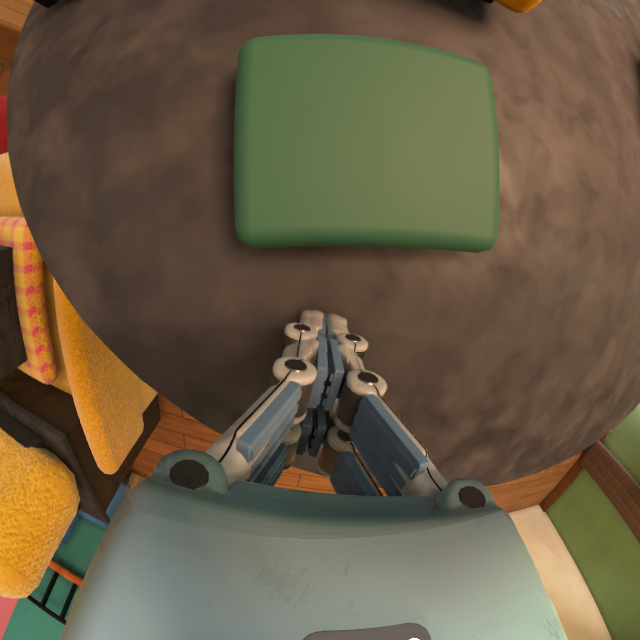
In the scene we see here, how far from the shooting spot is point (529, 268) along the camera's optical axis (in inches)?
5.81

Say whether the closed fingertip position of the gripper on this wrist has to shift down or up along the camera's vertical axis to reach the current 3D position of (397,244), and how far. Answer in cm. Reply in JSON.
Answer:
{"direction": "up", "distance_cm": 5.7}

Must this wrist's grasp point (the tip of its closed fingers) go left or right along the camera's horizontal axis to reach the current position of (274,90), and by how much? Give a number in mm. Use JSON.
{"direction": "left", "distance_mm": 17}

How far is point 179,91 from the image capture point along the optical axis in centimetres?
10.7

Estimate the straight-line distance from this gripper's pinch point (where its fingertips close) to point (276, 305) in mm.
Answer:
39

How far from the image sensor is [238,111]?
93 mm

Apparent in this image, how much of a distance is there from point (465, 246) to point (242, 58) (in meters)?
0.138

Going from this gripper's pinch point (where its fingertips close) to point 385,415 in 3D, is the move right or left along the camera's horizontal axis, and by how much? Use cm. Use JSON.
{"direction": "right", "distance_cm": 2.2}

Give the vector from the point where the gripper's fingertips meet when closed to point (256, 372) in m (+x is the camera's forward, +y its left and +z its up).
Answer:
(0.021, 0.037, -0.009)

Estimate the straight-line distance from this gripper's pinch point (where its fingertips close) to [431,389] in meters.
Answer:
0.087

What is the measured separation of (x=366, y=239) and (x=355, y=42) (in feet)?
0.316

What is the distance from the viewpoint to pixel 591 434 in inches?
8.78

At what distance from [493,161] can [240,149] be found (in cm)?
11.6

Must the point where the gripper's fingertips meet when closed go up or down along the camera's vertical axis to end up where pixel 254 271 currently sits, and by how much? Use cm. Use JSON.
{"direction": "up", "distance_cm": 5.0}

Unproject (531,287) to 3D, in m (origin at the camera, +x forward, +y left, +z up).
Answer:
(0.152, -0.145, 0.022)

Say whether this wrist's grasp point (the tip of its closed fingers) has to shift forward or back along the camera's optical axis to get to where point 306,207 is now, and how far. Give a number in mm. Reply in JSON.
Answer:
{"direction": "back", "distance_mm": 39}

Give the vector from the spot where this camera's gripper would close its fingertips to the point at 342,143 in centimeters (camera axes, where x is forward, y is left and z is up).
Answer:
(-4.9, -1.1, 9.6)

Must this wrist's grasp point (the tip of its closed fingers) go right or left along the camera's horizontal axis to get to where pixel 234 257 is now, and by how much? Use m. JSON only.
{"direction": "left", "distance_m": 0.044}

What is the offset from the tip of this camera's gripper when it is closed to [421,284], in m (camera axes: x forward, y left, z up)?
(0.004, -0.060, 0.044)

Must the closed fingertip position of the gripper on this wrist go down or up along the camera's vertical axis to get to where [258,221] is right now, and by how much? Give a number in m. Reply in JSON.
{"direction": "up", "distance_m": 0.065}
